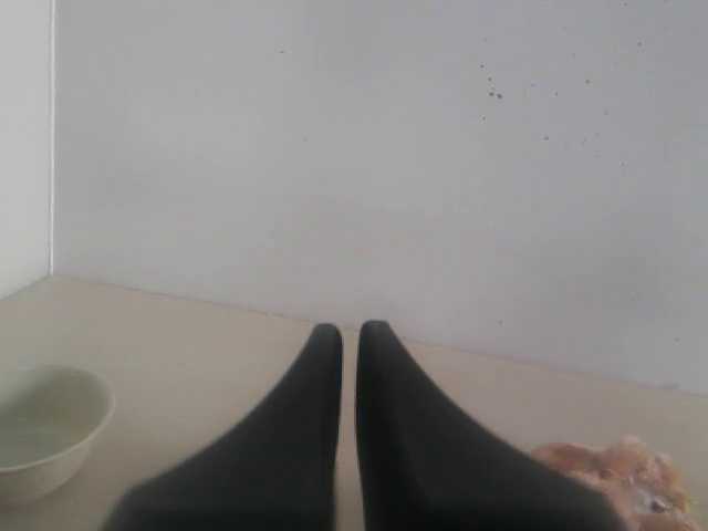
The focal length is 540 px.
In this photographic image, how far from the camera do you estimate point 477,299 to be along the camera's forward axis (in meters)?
0.683

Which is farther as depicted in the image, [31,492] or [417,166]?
[417,166]

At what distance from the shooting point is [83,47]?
64.0cm

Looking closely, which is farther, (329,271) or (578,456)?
(329,271)

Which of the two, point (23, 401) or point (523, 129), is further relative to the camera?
point (523, 129)

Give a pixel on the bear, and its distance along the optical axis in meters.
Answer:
[620, 477], 0.353 meters

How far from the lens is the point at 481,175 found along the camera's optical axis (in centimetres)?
63.0

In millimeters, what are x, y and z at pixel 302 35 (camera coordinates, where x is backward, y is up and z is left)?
(-607, 227, 55)

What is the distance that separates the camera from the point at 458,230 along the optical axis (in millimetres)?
656

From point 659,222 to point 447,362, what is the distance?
291mm

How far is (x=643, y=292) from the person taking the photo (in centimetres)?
65.0

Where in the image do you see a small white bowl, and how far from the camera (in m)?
(44, 444), 0.418 m

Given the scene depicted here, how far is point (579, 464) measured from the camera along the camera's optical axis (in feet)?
1.182

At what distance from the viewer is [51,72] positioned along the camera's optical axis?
0.651m

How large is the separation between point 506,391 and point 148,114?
20.96 inches

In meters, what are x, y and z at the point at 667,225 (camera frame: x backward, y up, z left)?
(-0.618, 0.018, -0.355)

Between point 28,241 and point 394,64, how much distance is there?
1.607 feet

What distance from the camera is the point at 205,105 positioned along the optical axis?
644 mm

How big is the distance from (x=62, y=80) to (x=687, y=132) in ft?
2.318
